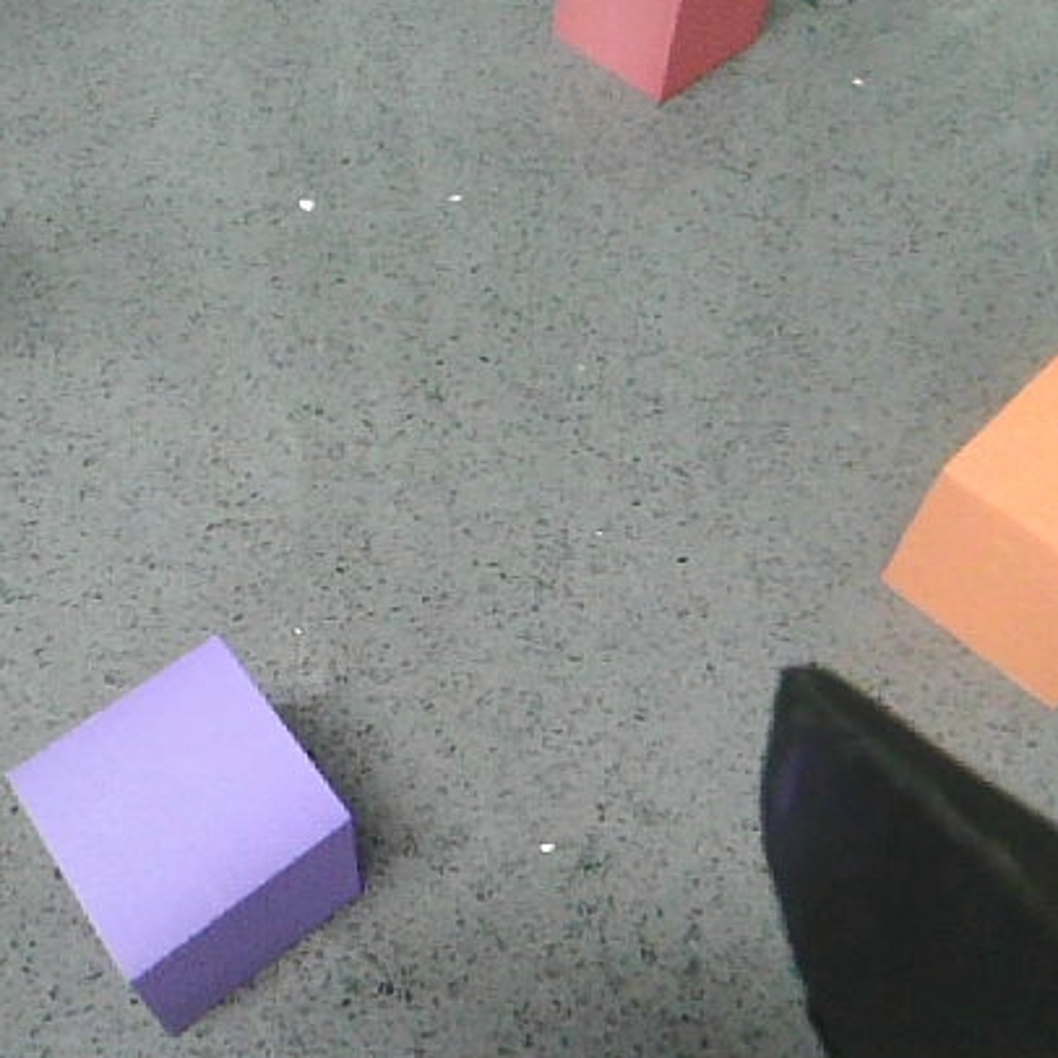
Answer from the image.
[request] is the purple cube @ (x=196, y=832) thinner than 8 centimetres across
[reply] Yes
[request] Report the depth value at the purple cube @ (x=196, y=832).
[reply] Roughly 0.298 metres
